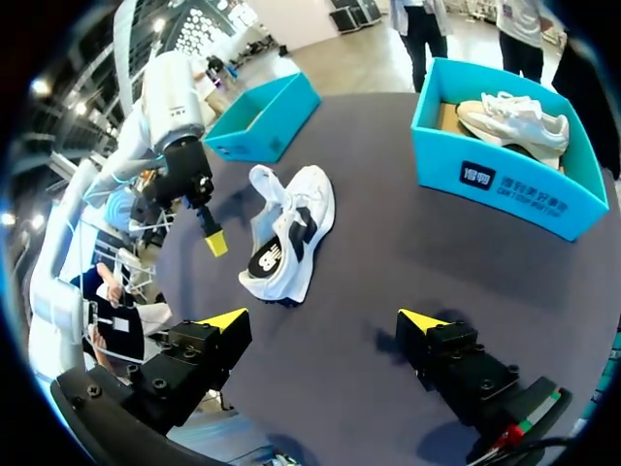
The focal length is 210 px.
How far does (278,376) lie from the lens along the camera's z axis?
1.107ft

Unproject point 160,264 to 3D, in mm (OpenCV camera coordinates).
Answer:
(-809, 128, 766)

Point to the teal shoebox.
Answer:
(496, 180)

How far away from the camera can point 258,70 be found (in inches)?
153.72

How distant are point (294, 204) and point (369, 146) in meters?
0.24

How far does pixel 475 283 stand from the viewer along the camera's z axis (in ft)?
0.83

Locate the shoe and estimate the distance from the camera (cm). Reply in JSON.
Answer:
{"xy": [285, 229], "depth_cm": 32.9}

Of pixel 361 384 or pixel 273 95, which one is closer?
pixel 361 384

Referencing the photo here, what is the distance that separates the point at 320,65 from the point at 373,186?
3702mm

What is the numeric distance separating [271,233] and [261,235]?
0.83 inches

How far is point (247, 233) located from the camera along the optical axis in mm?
514

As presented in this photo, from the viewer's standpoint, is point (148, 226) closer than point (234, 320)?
No

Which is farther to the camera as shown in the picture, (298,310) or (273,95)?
(273,95)

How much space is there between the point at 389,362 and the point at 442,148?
0.33 m

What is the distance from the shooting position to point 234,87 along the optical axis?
13.358 feet

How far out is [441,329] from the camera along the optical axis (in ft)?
0.23

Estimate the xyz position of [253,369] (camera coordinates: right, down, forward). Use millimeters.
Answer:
(-156, 289, 366)

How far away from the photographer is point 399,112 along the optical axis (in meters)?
0.44

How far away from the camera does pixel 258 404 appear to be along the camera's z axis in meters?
0.33
